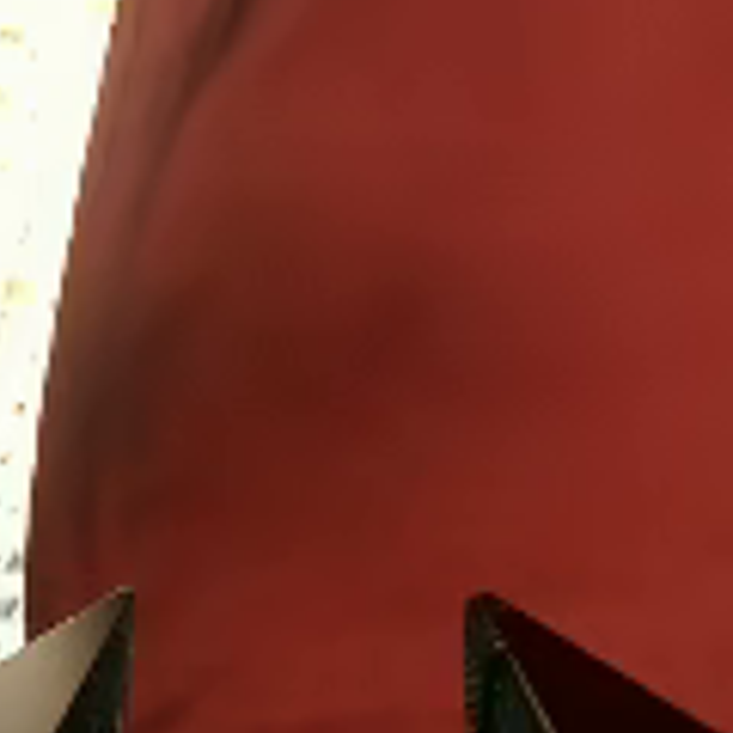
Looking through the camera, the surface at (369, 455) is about 27.3 cm away.
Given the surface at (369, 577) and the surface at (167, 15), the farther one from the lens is the surface at (369, 577).
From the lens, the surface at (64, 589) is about 25.9 cm away.
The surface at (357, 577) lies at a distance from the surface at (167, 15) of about 11.2 cm.
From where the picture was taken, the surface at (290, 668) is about 28.4 cm away.
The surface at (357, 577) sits 28.2 cm from the camera.
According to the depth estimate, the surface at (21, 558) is 25.5 cm from the camera.
